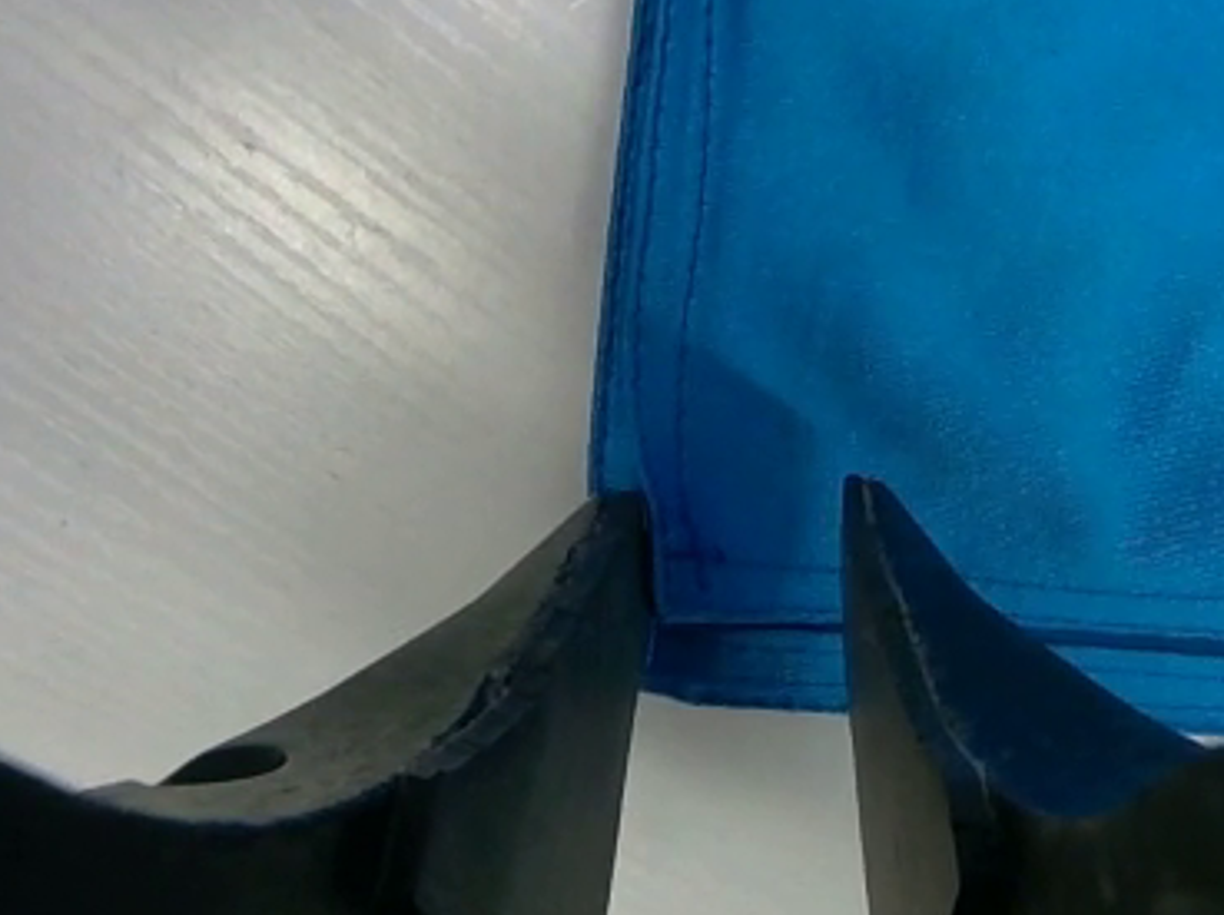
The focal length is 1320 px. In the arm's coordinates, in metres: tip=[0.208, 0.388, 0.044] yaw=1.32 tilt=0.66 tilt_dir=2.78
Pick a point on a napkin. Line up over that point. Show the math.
Napkin: at (1209, 107)
Where the gripper would land: (733, 477)
Error right in the picture ≈ 0.057 m
Error up in the picture ≈ 0.046 m
Picture right, in the arm's axes = (cos(yaw), sin(yaw)) = (cos(1.32), sin(1.32)) = (0.248, 0.969)
Picture up, in the arm's axes = (-sin(yaw), cos(yaw)) = (-0.969, 0.248)
Move = error right · picture right + error up · picture up = 0.057 · (0.248, 0.969) + 0.046 · (-0.969, 0.248) = (-0.030, 0.067) m
Goal = tip + move = (0.208, 0.388) + (-0.030, 0.067) = (0.178, 0.455) m
Distance to move = √((-0.030)² + 0.067²) = 0.073 m
Lined up already (within 0.02 m)? 0.073 ≥ 0.02, so no
